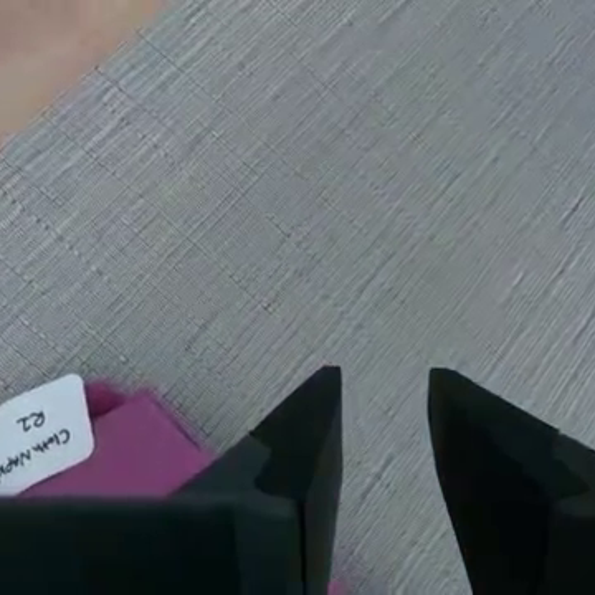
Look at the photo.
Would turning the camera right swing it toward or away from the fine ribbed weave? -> Toward.
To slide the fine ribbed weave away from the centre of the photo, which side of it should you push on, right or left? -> Left.
